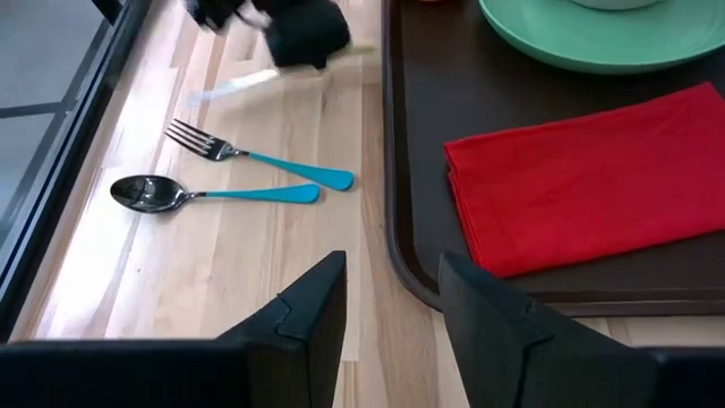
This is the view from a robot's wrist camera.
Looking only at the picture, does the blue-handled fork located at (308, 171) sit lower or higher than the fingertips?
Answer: The blue-handled fork located at (308, 171) is higher in the picture.
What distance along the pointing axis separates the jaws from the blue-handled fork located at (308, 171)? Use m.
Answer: Projected onto the approach axis, the distance from the fingertips to the blue-handled fork located at (308, 171) comes to 0.241 m.
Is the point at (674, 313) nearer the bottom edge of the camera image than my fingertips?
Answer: Yes.
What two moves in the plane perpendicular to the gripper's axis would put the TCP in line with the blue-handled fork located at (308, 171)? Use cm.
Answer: In the gripper's frame, pointing the fingers straight at the blue-handled fork located at (308, 171) calls for a shift of 6.4 cm left and 3.1 cm down.
